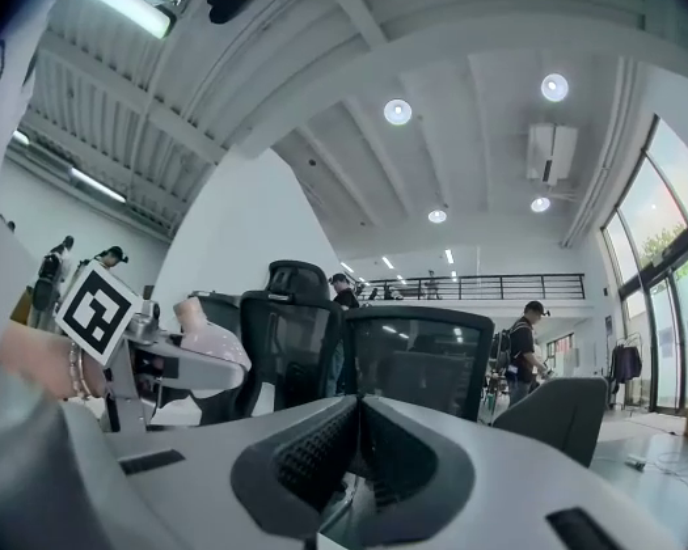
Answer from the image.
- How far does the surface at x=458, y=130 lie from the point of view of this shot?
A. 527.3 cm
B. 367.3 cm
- B
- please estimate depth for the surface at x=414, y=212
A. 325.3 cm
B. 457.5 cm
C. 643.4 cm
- C
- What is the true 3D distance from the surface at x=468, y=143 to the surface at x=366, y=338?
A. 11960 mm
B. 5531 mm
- B
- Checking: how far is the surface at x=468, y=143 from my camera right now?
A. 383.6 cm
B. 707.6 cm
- A
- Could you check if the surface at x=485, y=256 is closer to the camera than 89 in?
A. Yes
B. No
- B
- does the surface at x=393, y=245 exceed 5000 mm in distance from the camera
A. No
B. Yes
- B
